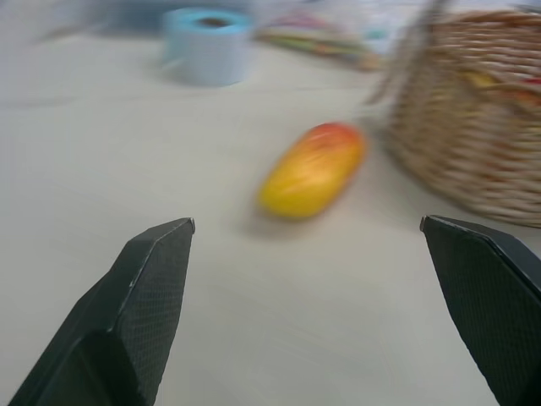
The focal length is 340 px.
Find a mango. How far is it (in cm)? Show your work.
Location: (313, 169)
Endpoints: (286, 152), (341, 192)
Size in the image = sqrt((341 - 286)^2 + (192 - 152)^2) = 68 px
Actual size ≈ 5.2 cm
Distance from the camera = focal length * actual size / size in the image = 340 * 5.2 / 68 = 26.0 cm
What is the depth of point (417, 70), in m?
0.285
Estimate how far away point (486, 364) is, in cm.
7.1
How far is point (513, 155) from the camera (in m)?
0.230
